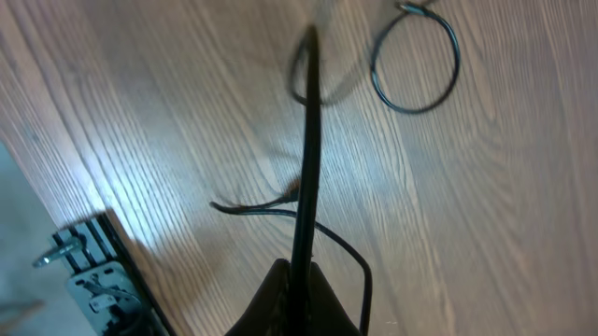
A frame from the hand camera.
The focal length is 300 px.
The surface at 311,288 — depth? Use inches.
It's 2.8 in away.
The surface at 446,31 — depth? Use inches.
It's 13.8 in away.
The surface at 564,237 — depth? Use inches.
It's 16.8 in away.
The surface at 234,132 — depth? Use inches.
It's 13.9 in away.
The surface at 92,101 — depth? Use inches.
It's 13.0 in away.
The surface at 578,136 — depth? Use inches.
It's 15.6 in away.
